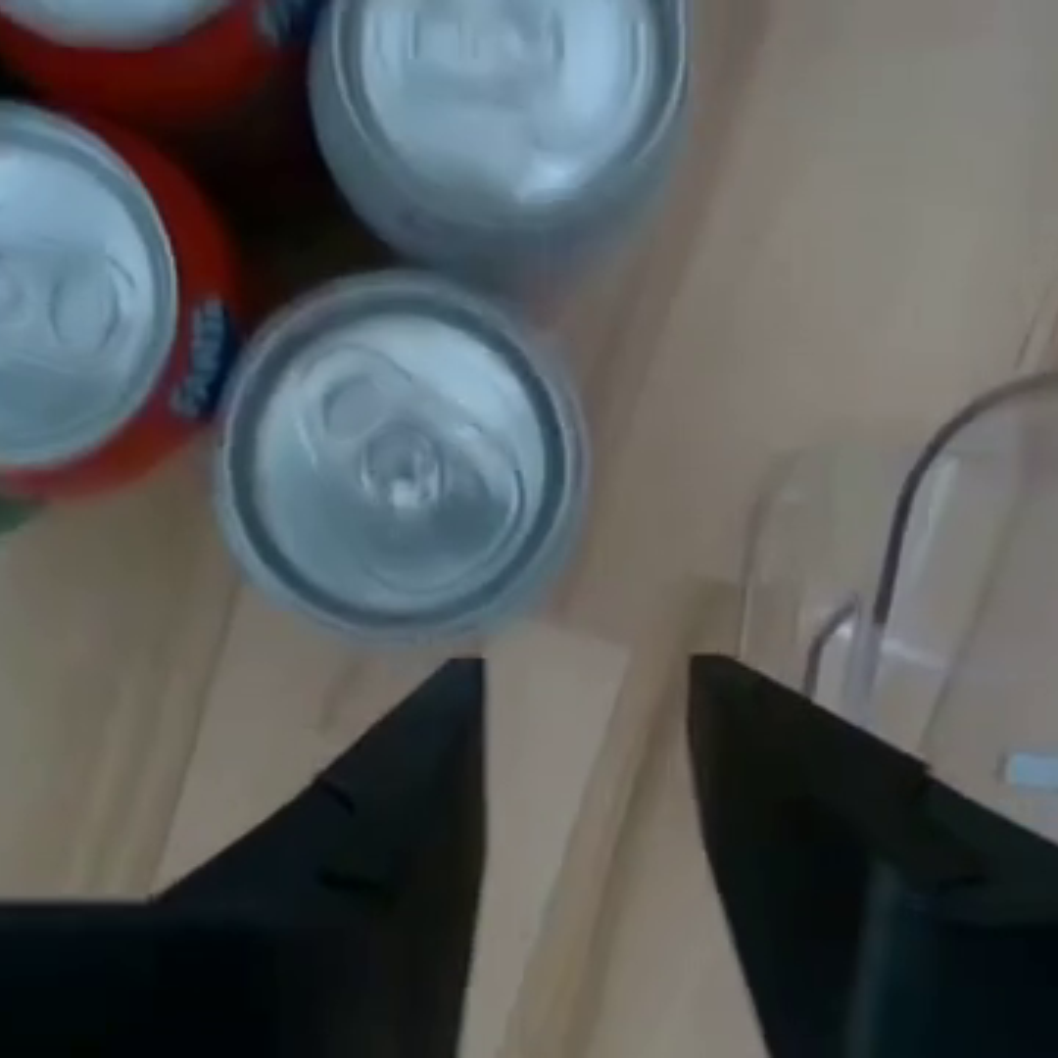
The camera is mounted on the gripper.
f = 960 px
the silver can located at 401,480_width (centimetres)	5.9
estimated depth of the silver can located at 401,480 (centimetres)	15.1
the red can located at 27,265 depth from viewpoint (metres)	0.145
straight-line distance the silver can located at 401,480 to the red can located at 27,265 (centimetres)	6.6
